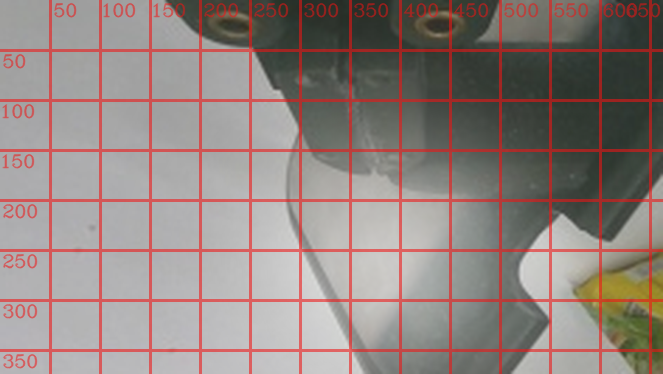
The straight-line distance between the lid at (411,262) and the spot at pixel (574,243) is 180 mm.
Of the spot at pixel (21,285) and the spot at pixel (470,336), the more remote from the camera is the spot at pixel (21,285).
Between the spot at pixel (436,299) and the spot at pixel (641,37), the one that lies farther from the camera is the spot at pixel (436,299).
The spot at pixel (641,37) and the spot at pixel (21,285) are 236 mm apart.
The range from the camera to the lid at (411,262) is 144 mm.
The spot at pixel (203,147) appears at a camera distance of 234 mm.
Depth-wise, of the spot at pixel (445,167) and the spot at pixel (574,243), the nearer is the spot at pixel (445,167).
